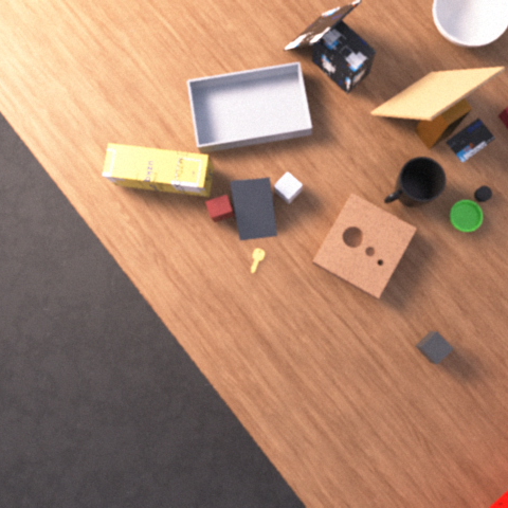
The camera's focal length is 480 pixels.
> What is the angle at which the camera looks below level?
81 deg
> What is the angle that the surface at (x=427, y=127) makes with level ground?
90 deg
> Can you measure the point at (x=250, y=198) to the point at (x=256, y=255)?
4.4 inches
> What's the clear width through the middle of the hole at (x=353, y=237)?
1.6 inches
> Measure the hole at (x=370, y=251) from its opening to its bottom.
0.3 inches
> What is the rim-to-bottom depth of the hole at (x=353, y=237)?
0.8 inches
